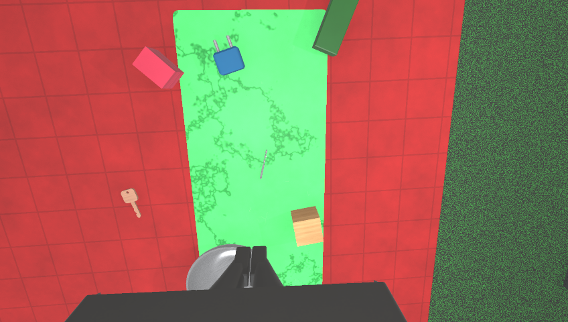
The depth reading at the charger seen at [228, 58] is 0.372 m.
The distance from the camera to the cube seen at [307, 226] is 0.424 m.
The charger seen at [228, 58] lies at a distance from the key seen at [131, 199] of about 0.269 m.
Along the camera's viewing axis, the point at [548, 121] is 1.087 m out.
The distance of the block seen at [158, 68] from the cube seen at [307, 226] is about 0.303 m.
